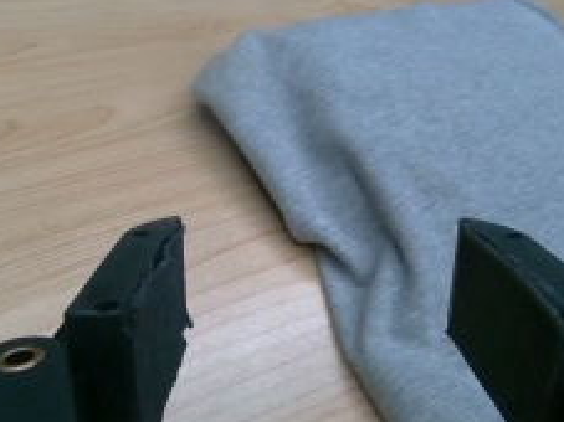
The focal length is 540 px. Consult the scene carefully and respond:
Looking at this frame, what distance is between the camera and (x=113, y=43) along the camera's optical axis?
0.292 m

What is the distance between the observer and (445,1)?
42.5 centimetres

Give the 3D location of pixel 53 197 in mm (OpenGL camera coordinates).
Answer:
(-90, 5, -209)

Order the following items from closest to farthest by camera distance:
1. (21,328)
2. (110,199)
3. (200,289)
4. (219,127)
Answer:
1. (21,328)
2. (200,289)
3. (110,199)
4. (219,127)

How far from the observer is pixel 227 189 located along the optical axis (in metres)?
0.232

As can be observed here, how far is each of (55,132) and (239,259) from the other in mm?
103

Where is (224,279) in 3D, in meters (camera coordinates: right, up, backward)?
(-0.021, -0.025, -0.199)

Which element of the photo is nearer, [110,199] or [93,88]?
[110,199]

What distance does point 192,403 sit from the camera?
0.537 ft

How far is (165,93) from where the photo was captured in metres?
0.271

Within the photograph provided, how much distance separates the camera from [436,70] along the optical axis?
256 millimetres

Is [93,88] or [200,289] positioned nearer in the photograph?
[200,289]

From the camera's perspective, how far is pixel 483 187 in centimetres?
22.3

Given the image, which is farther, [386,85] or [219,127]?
[219,127]

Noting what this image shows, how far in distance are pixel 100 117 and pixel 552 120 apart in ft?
0.696

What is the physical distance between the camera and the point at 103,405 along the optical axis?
0.070 meters

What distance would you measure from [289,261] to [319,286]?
0.015m

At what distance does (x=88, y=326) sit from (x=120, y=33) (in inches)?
10.48

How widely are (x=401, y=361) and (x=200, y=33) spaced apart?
0.739 feet

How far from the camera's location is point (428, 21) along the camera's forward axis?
0.292 metres

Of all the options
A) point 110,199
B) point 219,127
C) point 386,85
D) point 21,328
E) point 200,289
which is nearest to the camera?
point 21,328

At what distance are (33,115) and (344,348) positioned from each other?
0.556ft

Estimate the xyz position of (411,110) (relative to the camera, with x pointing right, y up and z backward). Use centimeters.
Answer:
(5.4, 4.2, -23.1)
